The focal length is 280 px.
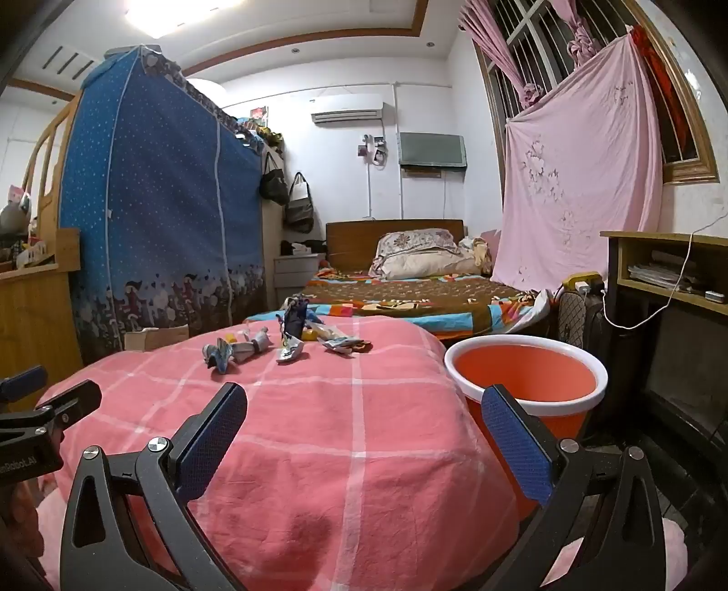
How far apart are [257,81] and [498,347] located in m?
3.90

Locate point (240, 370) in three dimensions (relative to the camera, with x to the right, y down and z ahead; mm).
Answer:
(-145, 81, 311)

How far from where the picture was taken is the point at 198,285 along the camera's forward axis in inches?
46.29

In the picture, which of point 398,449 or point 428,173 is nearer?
point 398,449

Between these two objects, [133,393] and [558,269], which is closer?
[133,393]

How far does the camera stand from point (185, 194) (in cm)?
105.4

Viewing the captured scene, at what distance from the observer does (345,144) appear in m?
2.70

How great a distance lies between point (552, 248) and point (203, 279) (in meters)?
1.88

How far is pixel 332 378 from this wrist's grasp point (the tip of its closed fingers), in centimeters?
16.1

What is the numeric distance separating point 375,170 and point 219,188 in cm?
184.5

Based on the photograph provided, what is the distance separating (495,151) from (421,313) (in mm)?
1835

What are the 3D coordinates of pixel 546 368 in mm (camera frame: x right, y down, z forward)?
(356, 125, 443)

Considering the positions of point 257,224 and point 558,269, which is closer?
point 558,269

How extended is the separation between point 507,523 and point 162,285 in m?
1.23

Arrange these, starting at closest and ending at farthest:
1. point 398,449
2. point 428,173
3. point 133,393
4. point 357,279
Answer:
point 398,449, point 133,393, point 357,279, point 428,173

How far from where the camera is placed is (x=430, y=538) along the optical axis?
11.4 cm

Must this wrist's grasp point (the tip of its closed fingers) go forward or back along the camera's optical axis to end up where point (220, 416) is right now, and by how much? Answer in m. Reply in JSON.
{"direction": "back", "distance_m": 0.046}

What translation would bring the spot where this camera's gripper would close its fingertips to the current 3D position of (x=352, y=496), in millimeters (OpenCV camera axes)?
(-6, 74, 4)

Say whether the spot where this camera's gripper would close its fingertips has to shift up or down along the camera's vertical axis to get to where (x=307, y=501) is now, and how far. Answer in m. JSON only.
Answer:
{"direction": "down", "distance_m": 0.076}

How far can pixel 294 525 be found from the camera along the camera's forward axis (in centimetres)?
11.2

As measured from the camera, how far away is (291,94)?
257.5 cm

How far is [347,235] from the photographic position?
279.6cm

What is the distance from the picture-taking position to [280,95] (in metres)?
2.58

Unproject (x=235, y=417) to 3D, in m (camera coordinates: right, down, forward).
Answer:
(-0.048, 0.044, 0.094)

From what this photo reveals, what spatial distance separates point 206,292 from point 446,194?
2.52 m

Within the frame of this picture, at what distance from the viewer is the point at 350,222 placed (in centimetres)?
278.6

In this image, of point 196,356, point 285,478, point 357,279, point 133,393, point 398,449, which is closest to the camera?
point 285,478
